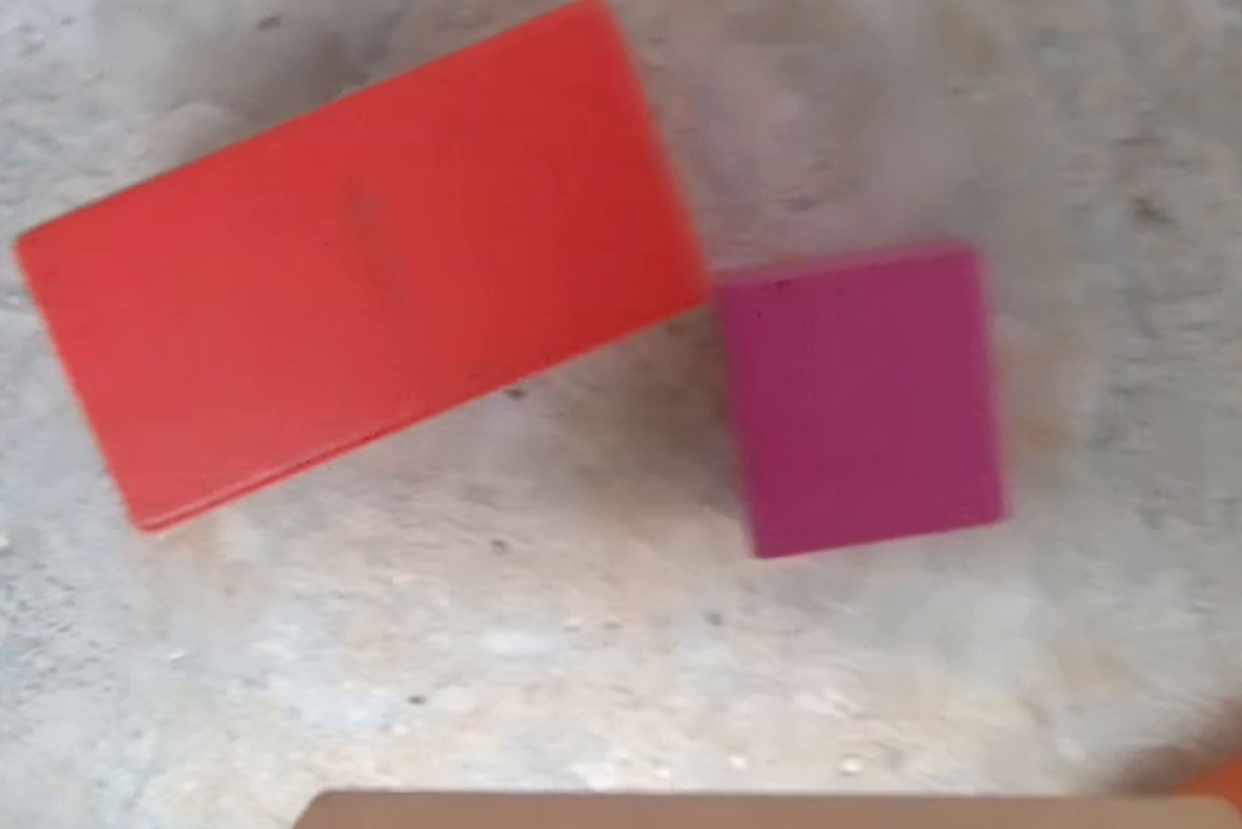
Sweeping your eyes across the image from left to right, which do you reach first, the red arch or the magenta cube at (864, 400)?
The red arch
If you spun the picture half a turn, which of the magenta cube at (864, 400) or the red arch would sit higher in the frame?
The magenta cube
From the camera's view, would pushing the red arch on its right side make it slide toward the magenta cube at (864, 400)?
No
